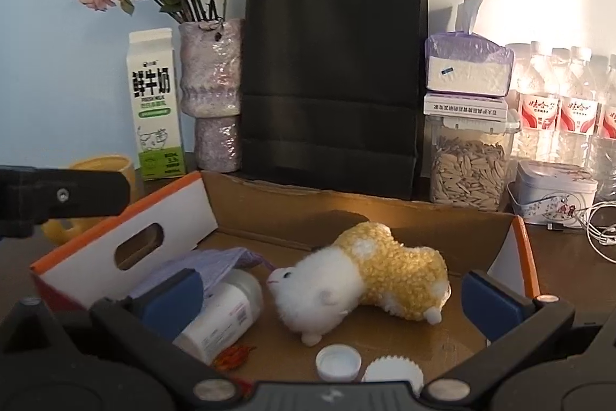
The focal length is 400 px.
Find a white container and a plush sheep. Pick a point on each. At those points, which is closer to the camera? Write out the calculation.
White container: at (551, 192), depth: about 44.5 cm
Plush sheep: at (366, 267), depth: about 29.6 cm
Depths: 29.6 < 44.5
Closer to the camera: plush sheep
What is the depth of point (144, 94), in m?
0.544
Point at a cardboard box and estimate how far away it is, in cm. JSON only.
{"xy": [208, 209], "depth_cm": 42.5}
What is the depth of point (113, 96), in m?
0.794
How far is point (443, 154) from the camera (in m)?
0.492
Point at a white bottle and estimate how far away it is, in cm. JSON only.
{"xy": [610, 141], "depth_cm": 47.6}
